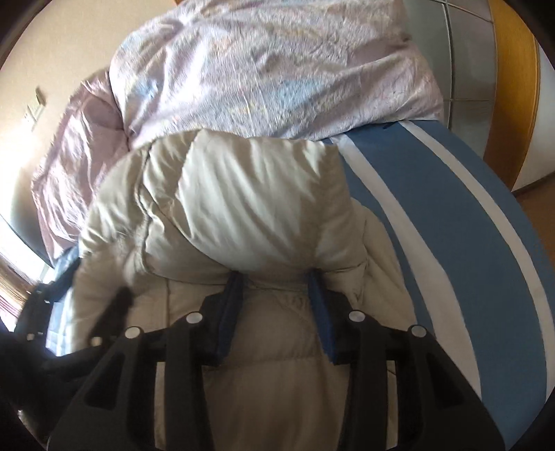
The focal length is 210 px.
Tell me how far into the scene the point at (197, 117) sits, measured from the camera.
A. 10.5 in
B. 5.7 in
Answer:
A
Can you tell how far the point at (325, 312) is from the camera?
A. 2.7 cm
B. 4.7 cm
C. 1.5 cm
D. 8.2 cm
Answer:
D
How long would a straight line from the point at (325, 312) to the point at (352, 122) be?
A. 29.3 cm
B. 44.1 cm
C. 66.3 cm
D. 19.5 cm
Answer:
A
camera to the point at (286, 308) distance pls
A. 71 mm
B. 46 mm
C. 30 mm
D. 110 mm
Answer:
D
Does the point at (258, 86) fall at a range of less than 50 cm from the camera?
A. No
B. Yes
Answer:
B
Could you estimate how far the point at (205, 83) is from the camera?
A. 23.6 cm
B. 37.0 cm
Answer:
A
